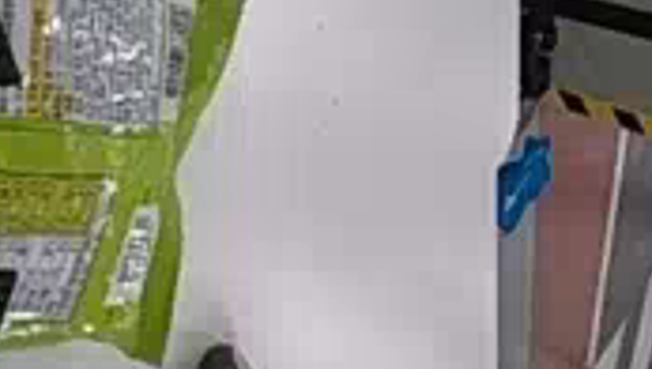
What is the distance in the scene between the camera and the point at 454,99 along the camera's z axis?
1.956ft

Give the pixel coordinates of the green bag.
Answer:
[54,148]

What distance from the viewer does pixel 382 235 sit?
23.10 inches

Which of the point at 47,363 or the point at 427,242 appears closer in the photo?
the point at 47,363

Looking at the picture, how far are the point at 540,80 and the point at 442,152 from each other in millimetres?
2158

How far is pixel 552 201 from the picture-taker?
347.5cm

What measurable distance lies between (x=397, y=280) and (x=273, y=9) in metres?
0.298

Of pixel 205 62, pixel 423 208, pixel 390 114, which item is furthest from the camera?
pixel 423 208

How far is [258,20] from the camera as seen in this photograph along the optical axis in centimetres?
39.6

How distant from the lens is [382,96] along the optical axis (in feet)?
1.684

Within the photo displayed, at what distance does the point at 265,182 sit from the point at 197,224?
0.172 ft

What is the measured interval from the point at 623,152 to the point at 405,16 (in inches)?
152.02

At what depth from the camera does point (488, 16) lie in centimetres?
58.9

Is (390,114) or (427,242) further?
(427,242)

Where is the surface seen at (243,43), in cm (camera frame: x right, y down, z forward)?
(-4.1, -6.8, 39.4)

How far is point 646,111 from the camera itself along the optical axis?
259.9cm

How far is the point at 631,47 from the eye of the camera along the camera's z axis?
8.215 ft

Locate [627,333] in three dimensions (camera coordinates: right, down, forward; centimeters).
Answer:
(215.5, 107.2, 604.3)
